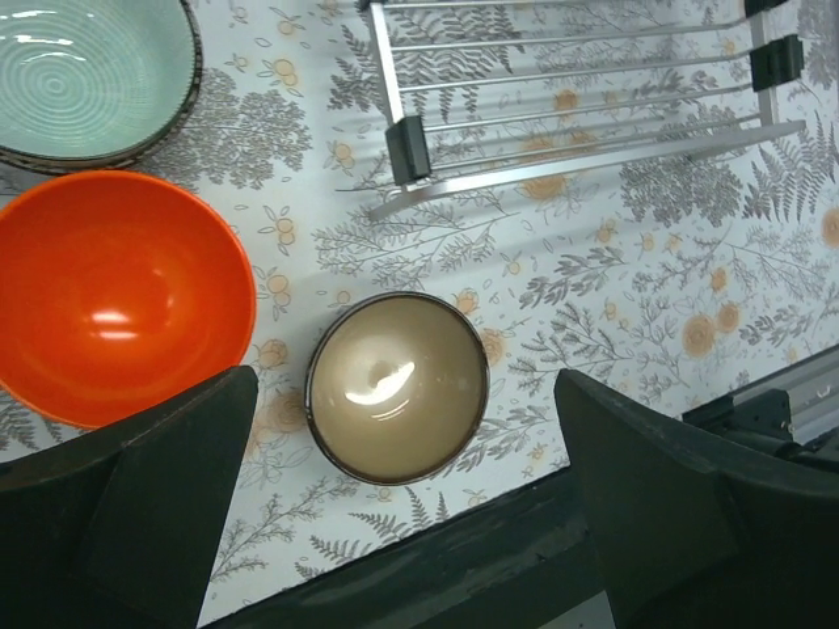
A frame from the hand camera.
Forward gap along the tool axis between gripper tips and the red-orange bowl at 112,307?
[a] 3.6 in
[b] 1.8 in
[a]
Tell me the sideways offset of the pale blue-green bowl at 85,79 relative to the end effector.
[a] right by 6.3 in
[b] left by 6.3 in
[b]
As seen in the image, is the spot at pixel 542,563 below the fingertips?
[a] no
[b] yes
[b]
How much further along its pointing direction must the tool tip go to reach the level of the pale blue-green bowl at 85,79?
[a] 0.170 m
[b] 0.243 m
[a]
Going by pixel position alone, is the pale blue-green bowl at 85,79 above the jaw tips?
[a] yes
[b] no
[a]
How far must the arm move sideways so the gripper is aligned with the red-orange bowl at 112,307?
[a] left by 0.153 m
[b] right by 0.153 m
[a]
